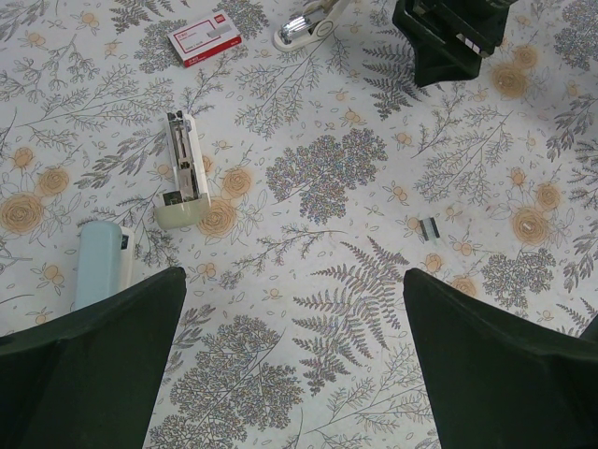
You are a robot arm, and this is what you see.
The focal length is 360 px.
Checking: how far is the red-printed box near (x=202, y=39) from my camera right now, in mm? Roughly 380 millimetres.
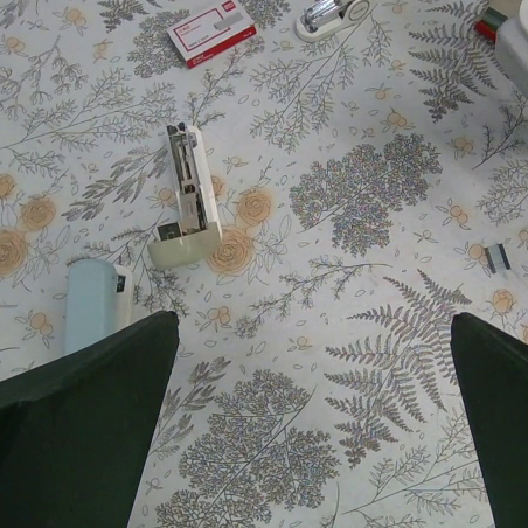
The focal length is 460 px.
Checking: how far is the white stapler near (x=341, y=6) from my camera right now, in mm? Roughly 390 millimetres.
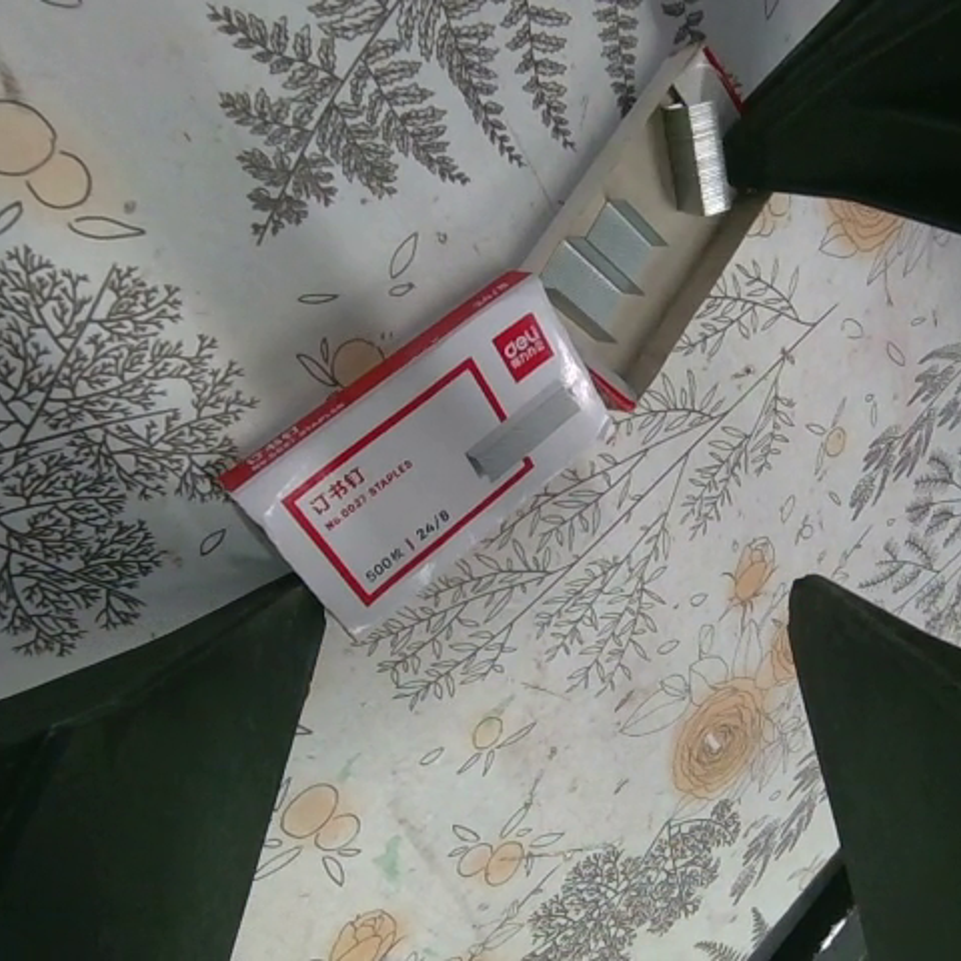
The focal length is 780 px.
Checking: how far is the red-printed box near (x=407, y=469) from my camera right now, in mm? Roughly 143 millimetres.
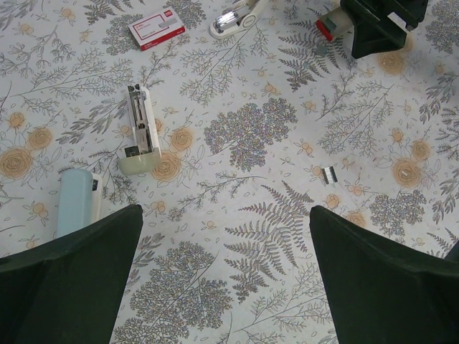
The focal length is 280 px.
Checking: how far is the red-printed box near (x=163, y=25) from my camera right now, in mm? Roughly 381 millimetres.
